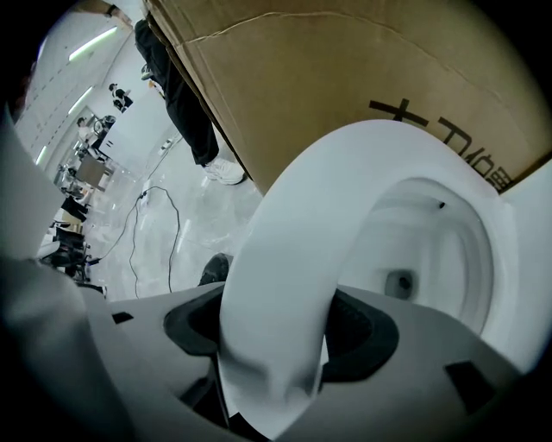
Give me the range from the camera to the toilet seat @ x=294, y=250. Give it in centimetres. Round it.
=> 7 cm
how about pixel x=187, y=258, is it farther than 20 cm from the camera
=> yes
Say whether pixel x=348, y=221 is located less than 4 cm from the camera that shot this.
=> no
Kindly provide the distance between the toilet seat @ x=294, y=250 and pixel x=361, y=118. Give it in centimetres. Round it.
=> 16 cm
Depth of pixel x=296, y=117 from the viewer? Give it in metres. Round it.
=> 0.13 m
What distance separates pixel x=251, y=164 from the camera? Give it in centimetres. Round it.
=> 25 cm
